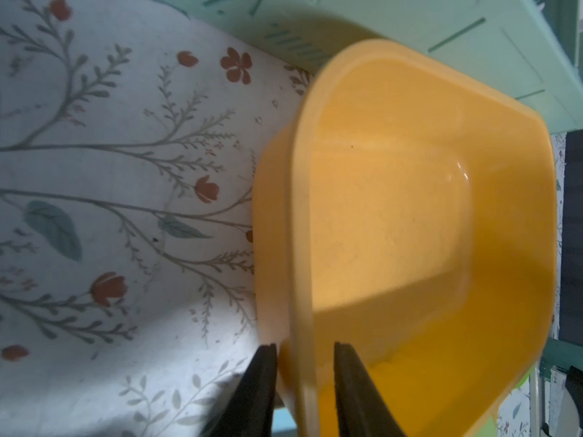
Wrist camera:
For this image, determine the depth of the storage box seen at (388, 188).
about 17.4 centimeters
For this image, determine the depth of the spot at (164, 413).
about 10.9 centimeters
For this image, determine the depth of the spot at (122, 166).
about 10.1 centimeters
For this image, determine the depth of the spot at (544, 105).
about 15.2 centimeters
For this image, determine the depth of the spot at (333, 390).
about 13.8 centimeters
